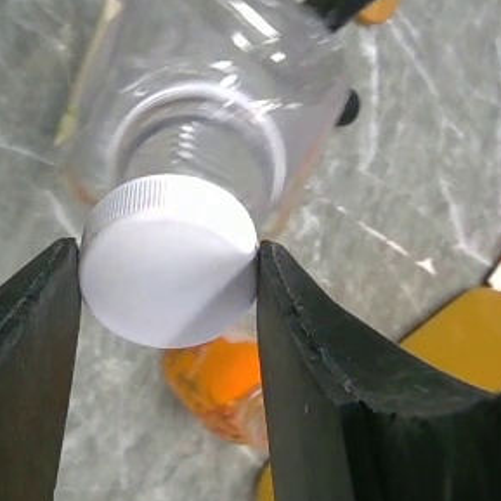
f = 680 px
Question: From the middle of the image, which direction, right or left, should a sideways sweep go so that it meets the white cap near (167,264) on its way to the border?
Answer: Left.

Question: Adding atmospheric haze in post, where far objects fade toward gray, which of the orange-drink bottle near (215,394) or the white cap near (167,264) would fade more toward gray?
Answer: The orange-drink bottle.

Question: If something moved straight from the lens to each object at the same pace, which trip, to the white cap near (167,264) or the orange-drink bottle near (215,394), would be quicker?
Answer: The white cap.

Question: Should the camera swing left or right to bring the white cap near (167,264) toward the centre of the view?
Answer: Left.

